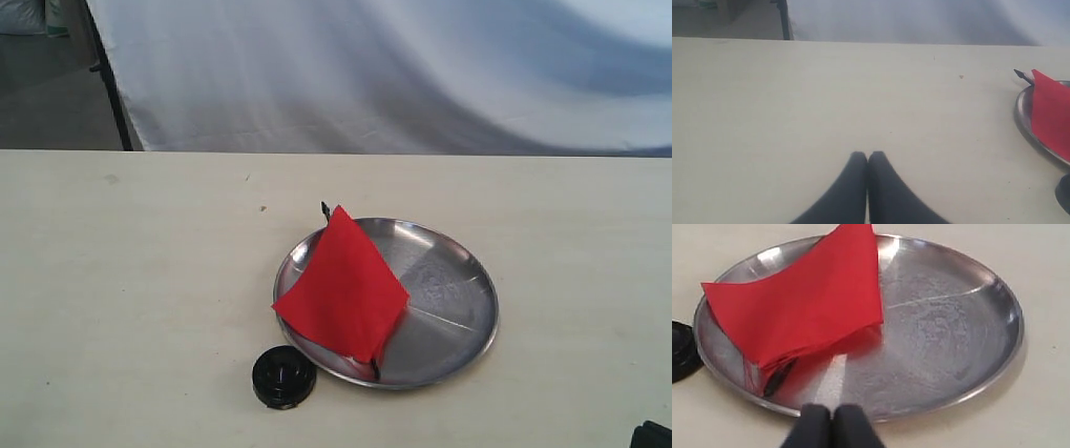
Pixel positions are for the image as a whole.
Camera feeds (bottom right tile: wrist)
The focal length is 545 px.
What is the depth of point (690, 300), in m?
0.502
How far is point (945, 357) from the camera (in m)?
0.412
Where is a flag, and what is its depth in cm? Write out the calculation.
Location: (802, 298)
Opposite edges: (727, 337), (878, 265)
Span in the image = √((878 - 727)² + (337 - 265)²) = 167 px
Actual span ≈ 14.7 cm
Depth = focal length · actual span / span in the image = 545 · 14.7 / 167 = 48.0 cm
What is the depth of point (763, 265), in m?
0.521
